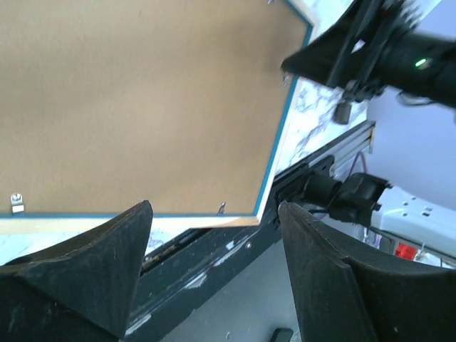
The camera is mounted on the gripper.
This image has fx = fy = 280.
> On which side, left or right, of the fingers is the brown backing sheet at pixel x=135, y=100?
That's left.
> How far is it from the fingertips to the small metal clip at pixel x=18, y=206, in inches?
7.8 in.
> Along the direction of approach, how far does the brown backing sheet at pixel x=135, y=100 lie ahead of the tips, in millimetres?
158 mm or so.
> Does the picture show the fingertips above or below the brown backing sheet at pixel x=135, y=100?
In the picture, the fingertips are below the brown backing sheet at pixel x=135, y=100.
